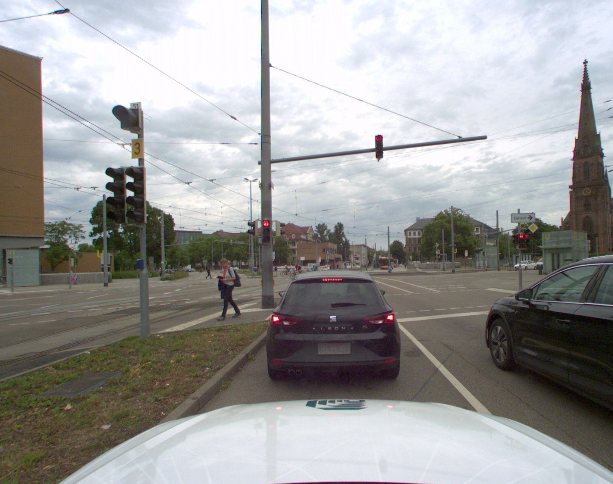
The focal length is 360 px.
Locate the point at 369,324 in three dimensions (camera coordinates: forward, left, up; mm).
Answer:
(4214, -769, -975)

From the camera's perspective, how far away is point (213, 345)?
6.53 meters

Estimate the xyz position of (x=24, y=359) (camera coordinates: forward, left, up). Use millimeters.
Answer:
(6773, 5035, -2106)

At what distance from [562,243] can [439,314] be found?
31325 mm

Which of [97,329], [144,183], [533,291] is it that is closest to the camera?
[533,291]

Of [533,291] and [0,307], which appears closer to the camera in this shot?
[533,291]

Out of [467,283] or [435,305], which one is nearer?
[435,305]

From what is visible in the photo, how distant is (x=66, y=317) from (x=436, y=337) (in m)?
12.7

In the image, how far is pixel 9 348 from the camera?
7.96 meters

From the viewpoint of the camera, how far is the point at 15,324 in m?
11.8

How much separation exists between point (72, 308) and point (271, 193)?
10.5 meters

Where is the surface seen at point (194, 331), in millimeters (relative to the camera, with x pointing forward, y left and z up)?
(8392, 2528, -2034)

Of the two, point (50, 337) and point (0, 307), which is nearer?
point (50, 337)

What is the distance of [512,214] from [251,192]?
41.0 meters

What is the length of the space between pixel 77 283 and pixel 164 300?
37515 mm

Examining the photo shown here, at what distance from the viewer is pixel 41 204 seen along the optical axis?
66.0 metres

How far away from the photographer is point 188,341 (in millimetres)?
6971

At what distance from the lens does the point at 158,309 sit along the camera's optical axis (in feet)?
49.2

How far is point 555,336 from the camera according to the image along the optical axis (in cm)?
365

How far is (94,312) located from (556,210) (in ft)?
111

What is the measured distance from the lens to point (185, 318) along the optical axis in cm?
1157

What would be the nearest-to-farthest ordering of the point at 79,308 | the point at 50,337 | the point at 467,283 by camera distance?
the point at 50,337 < the point at 79,308 < the point at 467,283

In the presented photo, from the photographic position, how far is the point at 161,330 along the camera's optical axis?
29.8ft
